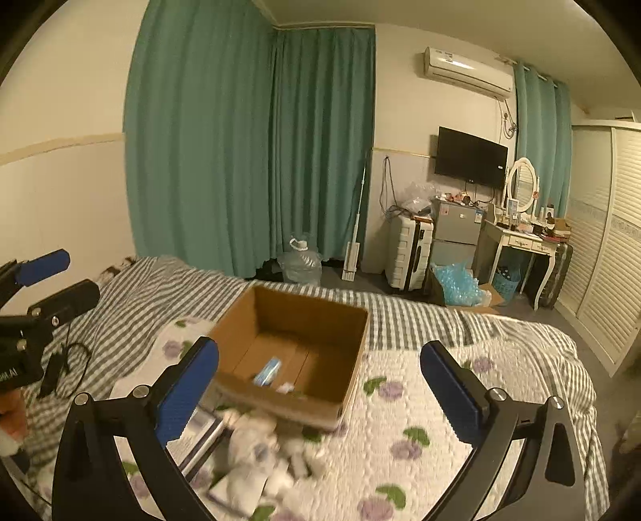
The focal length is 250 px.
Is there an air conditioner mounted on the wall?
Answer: Yes, a white air conditioner is mounted high on the wall.
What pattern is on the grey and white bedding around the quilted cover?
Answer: It has a checked gingham pattern.
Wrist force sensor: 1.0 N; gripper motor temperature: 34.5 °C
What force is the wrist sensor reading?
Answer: The wrist force sensor reads 1.0 N.
In terms of depth, which comes first from the camera: the surface at (x=222, y=104) or the bed at (x=421, y=401)? Tell me briefly.
Answer: Closer: the bed at (x=421, y=401)
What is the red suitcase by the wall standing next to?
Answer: The suitcase by the wall is white, not red, and it stands next to a small grey fridge-like cabinet.
I'd like the distance from the camera to the surface at (x=292, y=152). Answer in a sentence.
Answer: It's about 204cm away.
